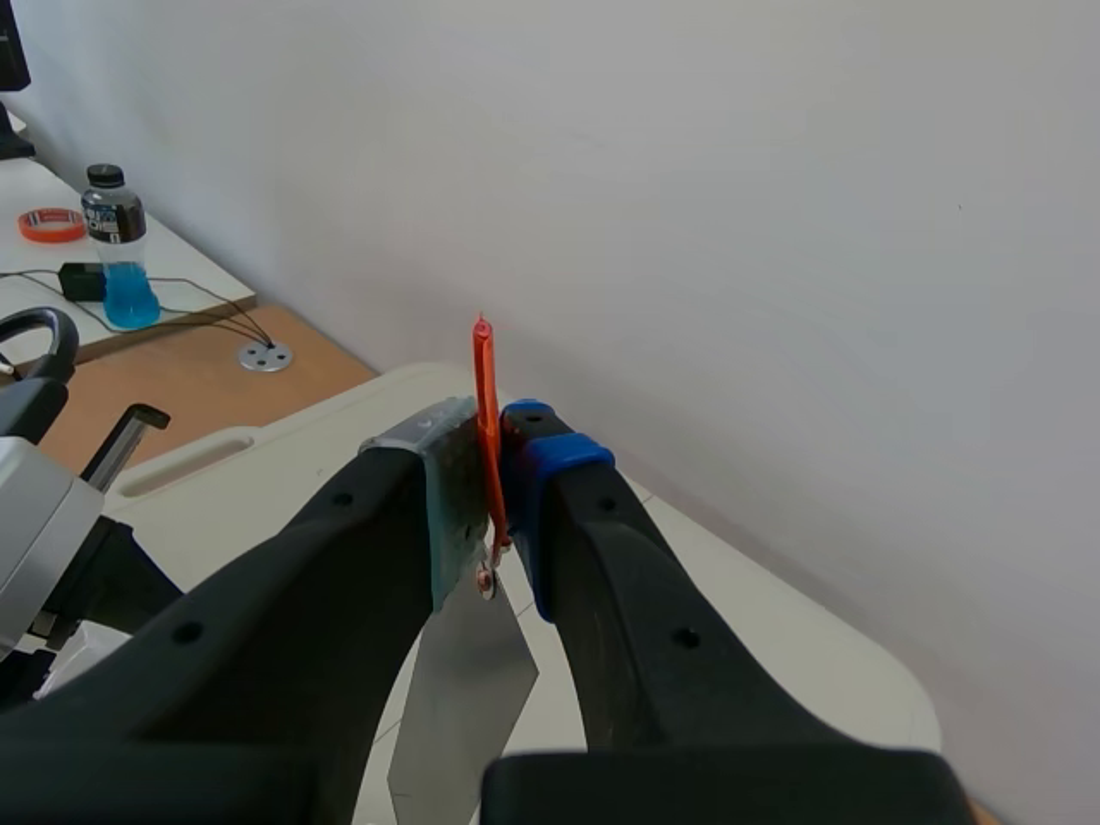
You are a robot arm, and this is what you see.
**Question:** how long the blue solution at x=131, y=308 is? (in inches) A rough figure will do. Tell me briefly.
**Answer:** The overall length of the blue solution at x=131, y=308 works out to 4 inches.

